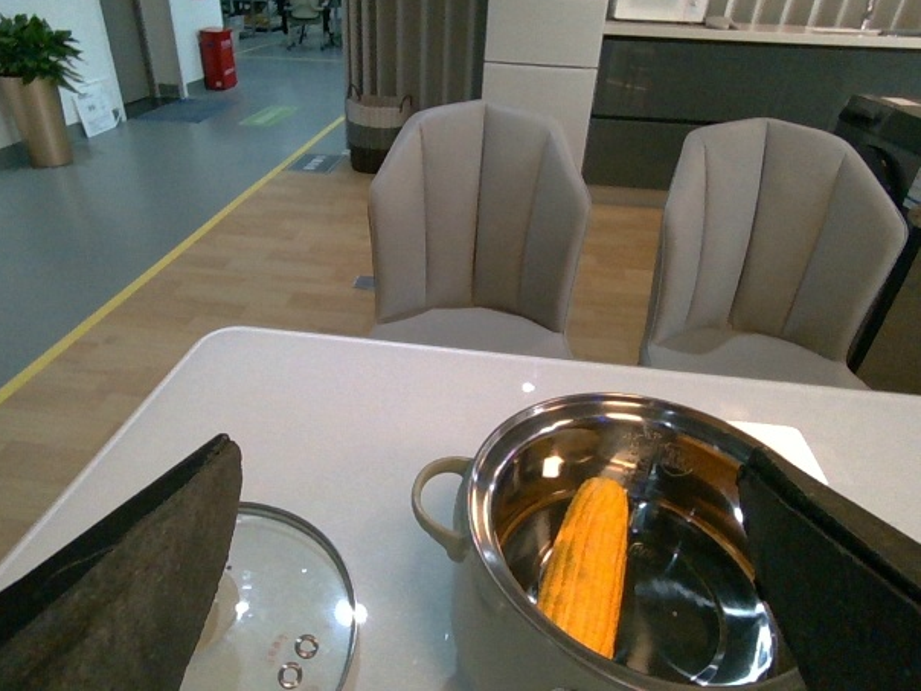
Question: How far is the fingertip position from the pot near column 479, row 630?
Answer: 299mm

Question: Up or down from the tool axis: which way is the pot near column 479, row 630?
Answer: down

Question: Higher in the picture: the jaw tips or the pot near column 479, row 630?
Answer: the jaw tips

